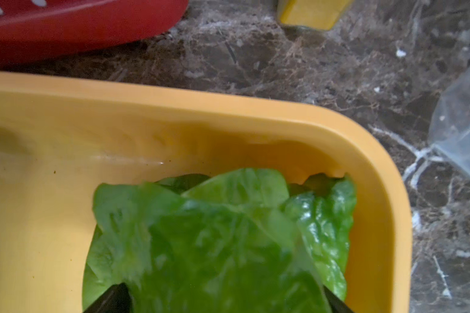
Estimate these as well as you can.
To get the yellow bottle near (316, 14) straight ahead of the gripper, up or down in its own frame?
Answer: Up
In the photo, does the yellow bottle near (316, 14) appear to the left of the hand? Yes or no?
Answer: No
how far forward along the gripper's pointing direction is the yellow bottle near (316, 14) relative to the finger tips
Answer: 0.109 m
